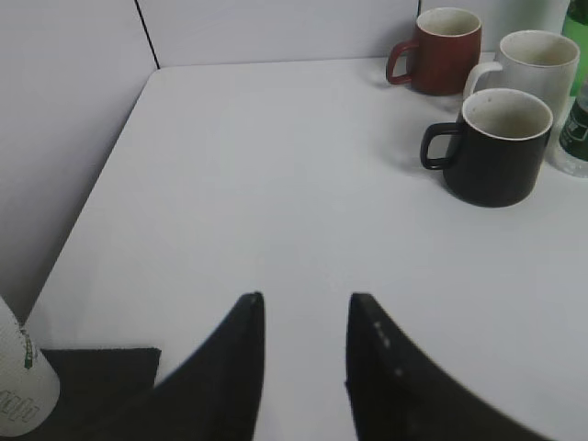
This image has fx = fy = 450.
Give me the direct distance from the spot at (231, 254) to the black cup at pixel (494, 146). Answer in millimeters. I get 261mm.
quick check: the spot at (202, 138) or the spot at (288, 409) closer to cam? The spot at (288, 409) sits closer.
Guess how far the black cup at pixel (494, 146) is from the lens. Answer in millimeters. 403mm or so.
Say the depth of the spot at (235, 396). Answer in millimeters. About 76mm.
depth from camera for the spot at (231, 254)
Answer in millimeters. Estimated at 438mm.
The spot at (111, 223) is further than the spot at (348, 279) by how much? Answer in millimeters. I'd say 72mm.
